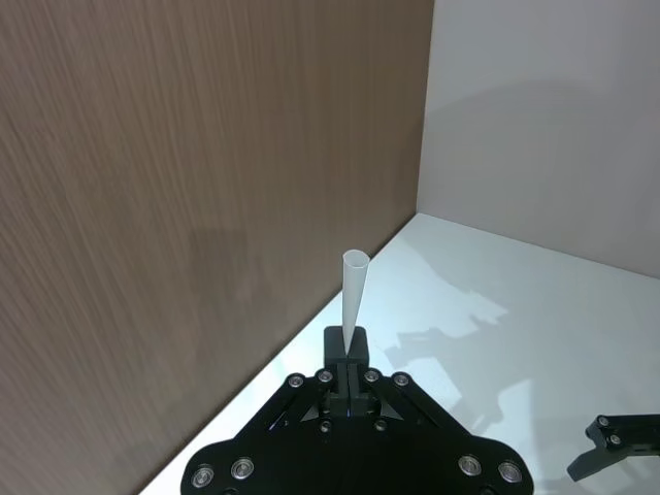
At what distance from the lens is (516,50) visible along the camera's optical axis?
566 mm

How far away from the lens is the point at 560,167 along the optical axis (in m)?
0.617

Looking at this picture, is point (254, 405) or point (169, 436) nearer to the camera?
point (169, 436)

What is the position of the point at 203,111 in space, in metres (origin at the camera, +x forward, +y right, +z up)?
(0.306, -0.095, 0.104)

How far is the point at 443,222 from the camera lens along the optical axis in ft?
2.580

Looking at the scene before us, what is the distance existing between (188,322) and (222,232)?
0.087 metres

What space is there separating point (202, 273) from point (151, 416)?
0.455ft

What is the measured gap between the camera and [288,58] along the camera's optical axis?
0.363m

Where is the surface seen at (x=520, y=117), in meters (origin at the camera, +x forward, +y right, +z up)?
(0.611, 0.290, 0.201)

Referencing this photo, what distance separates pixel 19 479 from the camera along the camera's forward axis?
27.8cm

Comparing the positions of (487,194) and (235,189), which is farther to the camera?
(487,194)

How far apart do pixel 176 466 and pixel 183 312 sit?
0.169 meters

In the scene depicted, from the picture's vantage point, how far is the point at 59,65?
21.7cm

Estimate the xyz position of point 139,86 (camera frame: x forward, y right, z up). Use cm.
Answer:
(25.7, -12.1, 10.5)

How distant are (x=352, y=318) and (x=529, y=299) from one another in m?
0.526

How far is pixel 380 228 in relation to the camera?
688 millimetres

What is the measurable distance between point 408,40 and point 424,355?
0.423 m

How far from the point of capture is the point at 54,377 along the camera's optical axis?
0.903 ft

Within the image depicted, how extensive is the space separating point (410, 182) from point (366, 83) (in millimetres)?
283

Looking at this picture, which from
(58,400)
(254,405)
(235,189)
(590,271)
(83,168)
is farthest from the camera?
(590,271)

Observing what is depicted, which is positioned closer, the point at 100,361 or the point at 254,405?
the point at 100,361

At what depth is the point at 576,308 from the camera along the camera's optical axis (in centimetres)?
57.8

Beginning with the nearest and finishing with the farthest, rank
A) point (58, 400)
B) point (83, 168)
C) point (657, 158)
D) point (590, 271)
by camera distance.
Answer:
point (83, 168)
point (58, 400)
point (657, 158)
point (590, 271)
